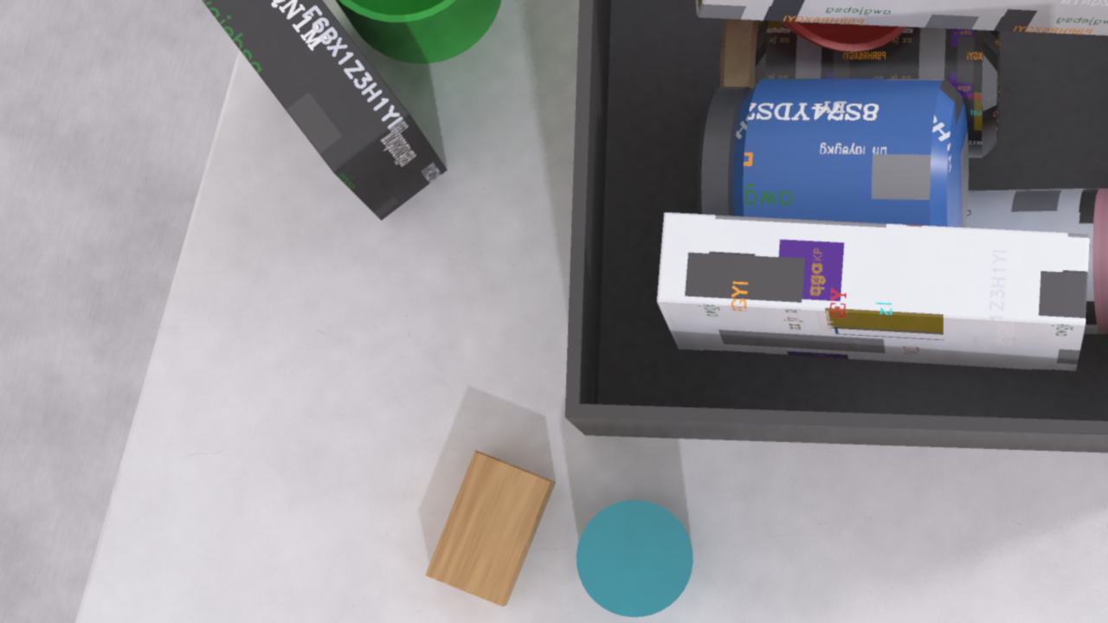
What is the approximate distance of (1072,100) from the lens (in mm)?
1315

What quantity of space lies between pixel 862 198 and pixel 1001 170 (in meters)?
0.203

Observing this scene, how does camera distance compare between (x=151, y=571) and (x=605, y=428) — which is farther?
(x=151, y=571)

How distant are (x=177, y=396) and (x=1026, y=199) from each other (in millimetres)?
404

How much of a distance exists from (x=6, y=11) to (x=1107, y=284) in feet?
4.058

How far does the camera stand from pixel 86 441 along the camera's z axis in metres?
2.207

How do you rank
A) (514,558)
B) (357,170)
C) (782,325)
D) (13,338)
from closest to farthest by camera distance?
(782,325) → (357,170) → (514,558) → (13,338)

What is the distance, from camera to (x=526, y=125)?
133.0 centimetres

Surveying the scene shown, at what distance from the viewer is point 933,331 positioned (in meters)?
1.086

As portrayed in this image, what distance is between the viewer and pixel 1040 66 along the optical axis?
1317 millimetres

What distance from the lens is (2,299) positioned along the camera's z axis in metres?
2.218

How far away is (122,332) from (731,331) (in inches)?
45.93

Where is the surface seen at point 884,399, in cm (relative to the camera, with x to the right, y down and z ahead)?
(15.3, 4.1, 130.9)

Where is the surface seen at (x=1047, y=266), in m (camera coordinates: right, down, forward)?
(0.185, -0.017, 1.058)

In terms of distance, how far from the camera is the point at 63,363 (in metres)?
2.212

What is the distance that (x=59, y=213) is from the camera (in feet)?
7.288

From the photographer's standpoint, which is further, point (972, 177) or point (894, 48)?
point (972, 177)
